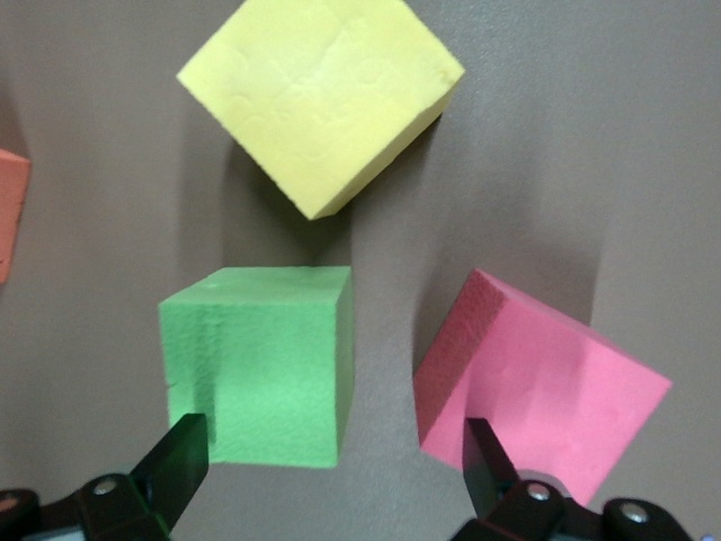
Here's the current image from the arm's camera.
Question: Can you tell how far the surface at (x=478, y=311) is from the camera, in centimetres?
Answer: 15.7 centimetres.

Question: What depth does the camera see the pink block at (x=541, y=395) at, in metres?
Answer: 0.138 metres.

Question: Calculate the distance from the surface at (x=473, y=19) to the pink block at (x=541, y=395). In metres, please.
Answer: 0.148 metres.

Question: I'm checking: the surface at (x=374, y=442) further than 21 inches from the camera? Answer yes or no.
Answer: No.

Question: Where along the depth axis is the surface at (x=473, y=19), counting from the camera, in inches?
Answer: 7.0 inches.

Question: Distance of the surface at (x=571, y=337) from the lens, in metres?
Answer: 0.134 metres.

